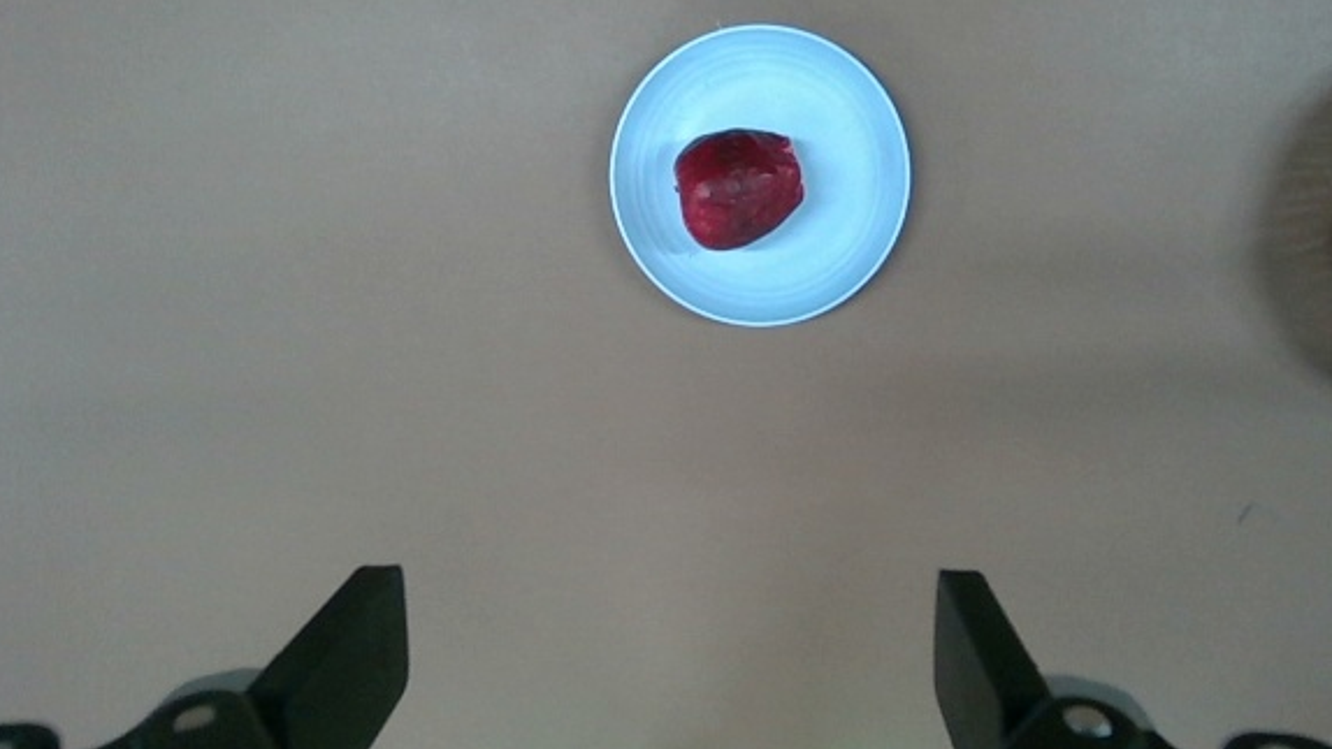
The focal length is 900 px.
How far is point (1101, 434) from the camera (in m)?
0.630
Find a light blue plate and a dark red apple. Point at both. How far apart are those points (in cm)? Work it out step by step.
Light blue plate: at (762, 77), depth ≈ 60.2 cm
Dark red apple: at (736, 175), depth ≈ 54.7 cm
Gap in the image plane ≈ 7.4 cm
Depth gap = 60.2 - 54.7 = 5.5 cm
Total distance = √(gap in the image plane² + depth gap²) = √(7.4² + 5.5²) = 9.2 cm
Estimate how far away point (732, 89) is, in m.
0.606
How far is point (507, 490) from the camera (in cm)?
66.7
